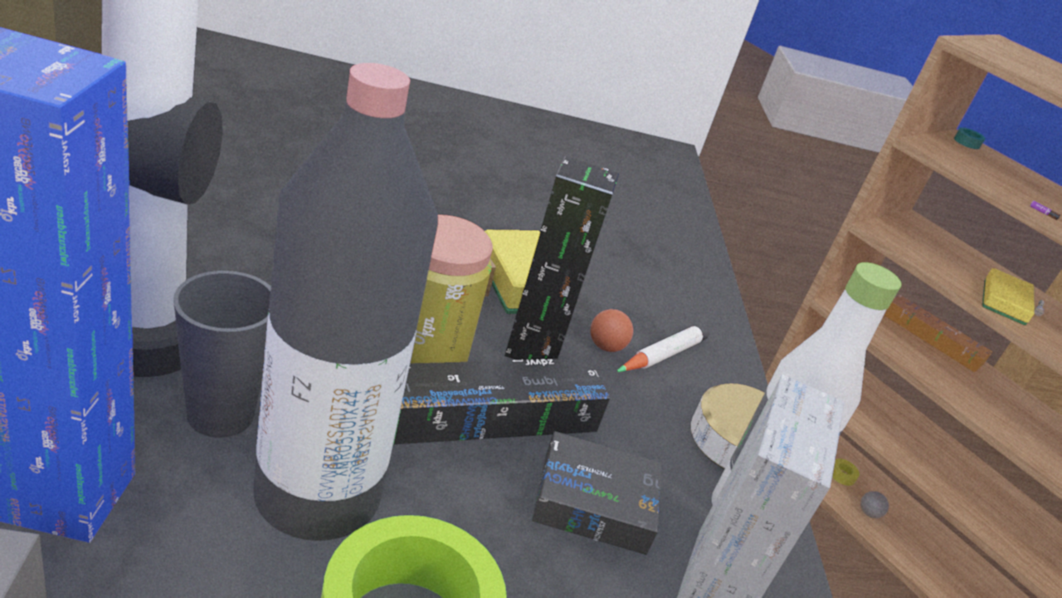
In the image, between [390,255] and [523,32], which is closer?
[390,255]

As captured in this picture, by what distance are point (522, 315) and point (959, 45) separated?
1.05m

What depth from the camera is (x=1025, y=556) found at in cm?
153.6

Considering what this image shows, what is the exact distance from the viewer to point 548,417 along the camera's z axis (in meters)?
0.71

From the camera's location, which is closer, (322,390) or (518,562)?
(322,390)

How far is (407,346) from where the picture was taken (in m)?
0.53

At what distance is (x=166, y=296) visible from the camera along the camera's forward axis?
25.84 inches

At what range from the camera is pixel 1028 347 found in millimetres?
1421

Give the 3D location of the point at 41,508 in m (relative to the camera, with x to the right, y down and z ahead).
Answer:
(-0.294, 0.126, 0.534)

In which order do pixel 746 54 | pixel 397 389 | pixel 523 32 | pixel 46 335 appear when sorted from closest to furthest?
pixel 46 335 → pixel 397 389 → pixel 523 32 → pixel 746 54

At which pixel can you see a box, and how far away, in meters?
(561, 259), 0.728 meters

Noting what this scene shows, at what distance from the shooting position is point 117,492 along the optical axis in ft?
1.88

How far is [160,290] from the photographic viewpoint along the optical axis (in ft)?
2.13

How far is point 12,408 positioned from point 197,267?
1.036 ft

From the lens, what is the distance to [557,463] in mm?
662

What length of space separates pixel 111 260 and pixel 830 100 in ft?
11.08

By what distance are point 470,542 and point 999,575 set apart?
5.145ft

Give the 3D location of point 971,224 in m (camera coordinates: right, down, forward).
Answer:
(1.589, -0.268, 3.202)
